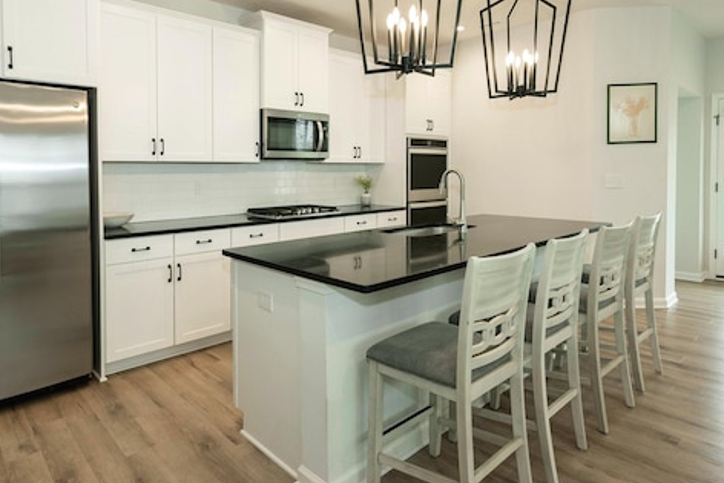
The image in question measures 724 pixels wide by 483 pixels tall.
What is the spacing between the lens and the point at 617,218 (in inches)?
187

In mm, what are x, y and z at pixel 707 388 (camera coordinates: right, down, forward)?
(2055, 871, 3152)

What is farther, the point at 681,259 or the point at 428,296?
the point at 681,259

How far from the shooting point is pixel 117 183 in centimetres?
374

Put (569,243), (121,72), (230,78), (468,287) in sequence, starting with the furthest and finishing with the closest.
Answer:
(230,78)
(121,72)
(569,243)
(468,287)

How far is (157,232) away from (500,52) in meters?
3.88

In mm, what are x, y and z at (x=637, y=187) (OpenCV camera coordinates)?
(2499, -494, 4714)

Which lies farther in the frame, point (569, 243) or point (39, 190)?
point (39, 190)

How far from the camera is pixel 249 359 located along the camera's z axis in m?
2.42

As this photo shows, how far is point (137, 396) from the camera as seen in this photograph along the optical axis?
3009 millimetres

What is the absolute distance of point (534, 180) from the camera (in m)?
5.14

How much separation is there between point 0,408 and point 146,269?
1077 millimetres

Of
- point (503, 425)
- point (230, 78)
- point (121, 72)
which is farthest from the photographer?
point (230, 78)

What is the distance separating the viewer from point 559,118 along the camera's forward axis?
194 inches

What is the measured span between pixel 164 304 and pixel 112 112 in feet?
4.37

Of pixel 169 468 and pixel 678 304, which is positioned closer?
pixel 169 468

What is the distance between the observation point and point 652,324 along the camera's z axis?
339 cm

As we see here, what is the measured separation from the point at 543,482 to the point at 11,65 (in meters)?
3.31

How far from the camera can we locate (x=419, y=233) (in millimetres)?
3070

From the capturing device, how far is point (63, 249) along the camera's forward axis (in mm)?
2910

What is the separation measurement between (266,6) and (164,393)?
3.20 metres

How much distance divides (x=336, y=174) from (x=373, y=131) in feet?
1.92

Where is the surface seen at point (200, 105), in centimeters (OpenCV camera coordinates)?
(-122, -103, 380)
